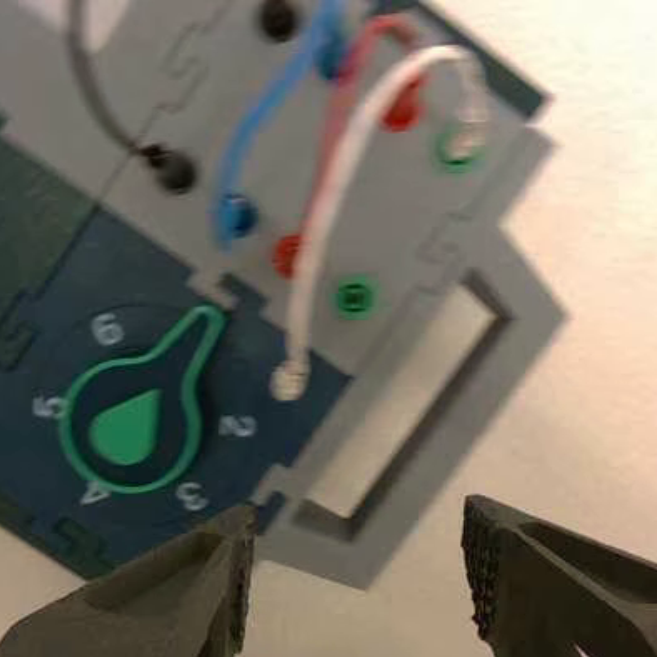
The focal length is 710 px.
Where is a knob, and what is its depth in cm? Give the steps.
Location: (137, 419)
Edges: (75, 381), (200, 406)
Size in pixels = sqrt((200 - 75)**2 + (406 - 381)**2) = 127 px
Real size ~ 3.8 cm
Depth = focal length * real size / size in pixels = 710 * 3.8 / 127 = 21.2 cm
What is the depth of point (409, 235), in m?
0.227
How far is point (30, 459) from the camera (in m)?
0.235
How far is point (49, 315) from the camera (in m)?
0.228
